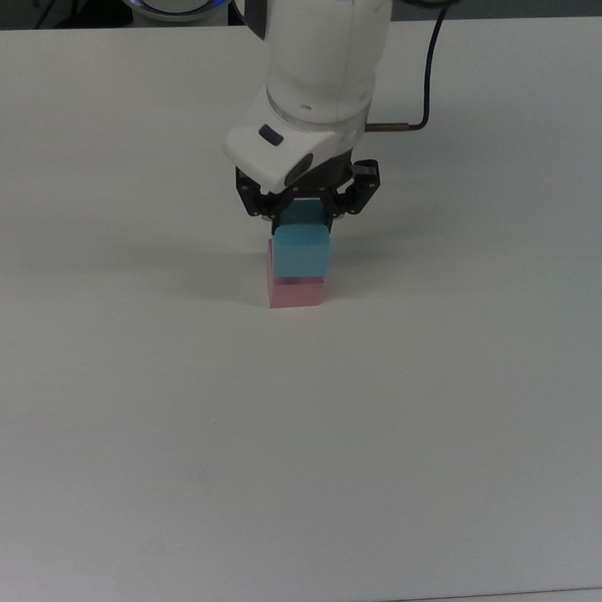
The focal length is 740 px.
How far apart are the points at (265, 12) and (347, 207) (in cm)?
25.7
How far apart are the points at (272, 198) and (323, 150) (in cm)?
16.5
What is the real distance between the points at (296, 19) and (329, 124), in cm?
10.2
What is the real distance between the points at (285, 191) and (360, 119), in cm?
13.6
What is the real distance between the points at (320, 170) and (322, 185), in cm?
2.3
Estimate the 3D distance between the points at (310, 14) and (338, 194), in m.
0.288
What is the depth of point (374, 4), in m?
0.492
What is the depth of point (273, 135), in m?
0.597
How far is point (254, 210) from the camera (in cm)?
75.4
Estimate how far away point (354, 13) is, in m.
0.491
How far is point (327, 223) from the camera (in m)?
0.784
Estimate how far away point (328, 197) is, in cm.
72.7
